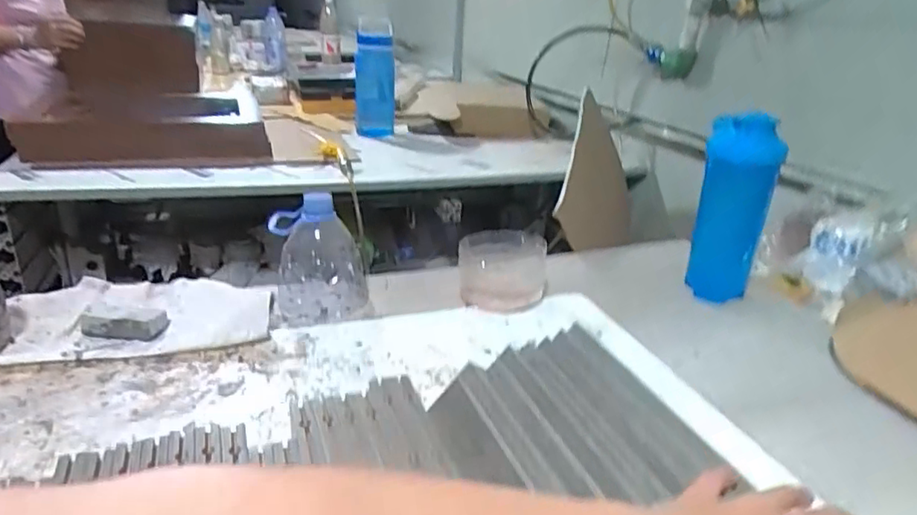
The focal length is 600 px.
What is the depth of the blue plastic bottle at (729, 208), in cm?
72.4
